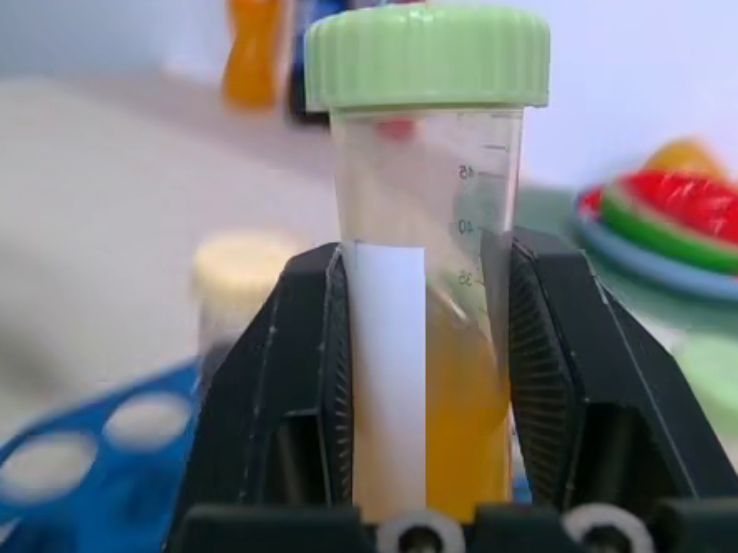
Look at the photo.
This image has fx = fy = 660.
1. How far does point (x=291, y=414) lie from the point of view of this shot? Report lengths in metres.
Roughly 0.067 m.
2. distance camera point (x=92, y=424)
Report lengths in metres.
It's about 0.226 m away.
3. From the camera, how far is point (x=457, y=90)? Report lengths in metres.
It's about 0.077 m away.
